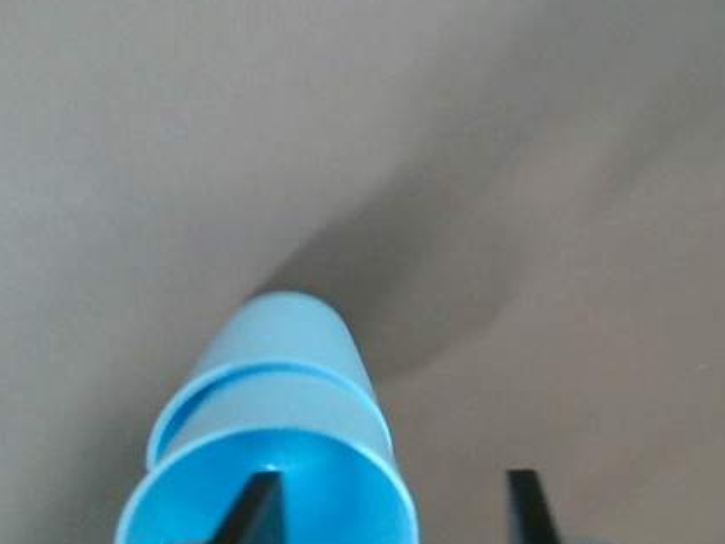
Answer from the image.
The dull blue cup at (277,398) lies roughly 0.042 meters from the fingertips.
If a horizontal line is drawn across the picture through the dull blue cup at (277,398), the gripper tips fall below it.
